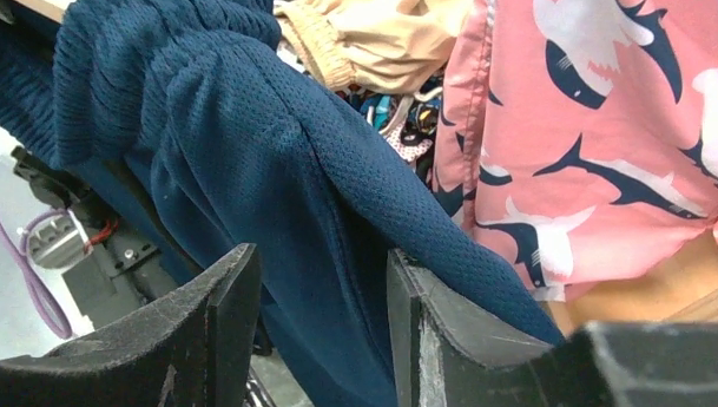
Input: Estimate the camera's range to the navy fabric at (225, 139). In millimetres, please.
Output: ~137 mm
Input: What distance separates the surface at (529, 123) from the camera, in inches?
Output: ~14.5 in
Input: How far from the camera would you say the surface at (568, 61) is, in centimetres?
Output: ~33.1 cm
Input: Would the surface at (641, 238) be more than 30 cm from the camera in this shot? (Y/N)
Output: Y
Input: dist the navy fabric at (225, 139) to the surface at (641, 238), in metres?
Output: ~0.434 m
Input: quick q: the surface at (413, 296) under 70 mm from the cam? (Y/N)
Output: N
